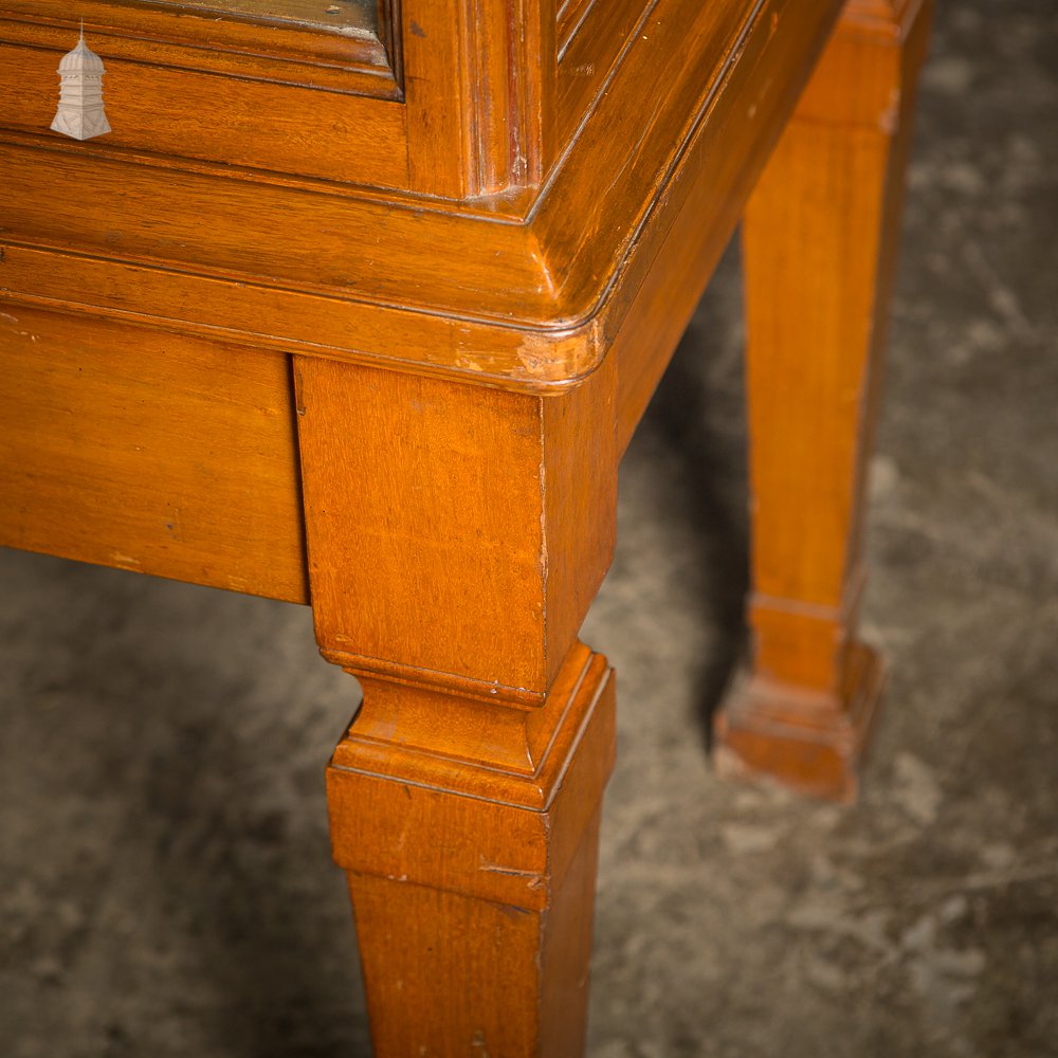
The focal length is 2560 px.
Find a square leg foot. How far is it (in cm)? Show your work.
Pixel: (800, 730)
Opposite edges: (713, 755), (876, 709)
Size in pixels = √((876 - 713)² + (755 - 709)²) = 169 px
Real size ≈ 10.8 cm
Depth = focal length · real size / size in pixels = 2560 · 10.8 / 169 = 163.6 cm
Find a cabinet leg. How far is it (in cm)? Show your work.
Pixel: (464, 697)
Opposite edges: (438, 380), (480, 1057)
Size in pixels = √((480 - 438)² + (1057 - 380)²) = 678 px
Real size ≈ 23.3 cm
Depth = focal length · real size / size in pixels = 2560 · 23.3 / 678 = 88.0 cm
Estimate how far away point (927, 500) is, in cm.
193.2
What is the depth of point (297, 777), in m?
1.642
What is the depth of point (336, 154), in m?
0.770
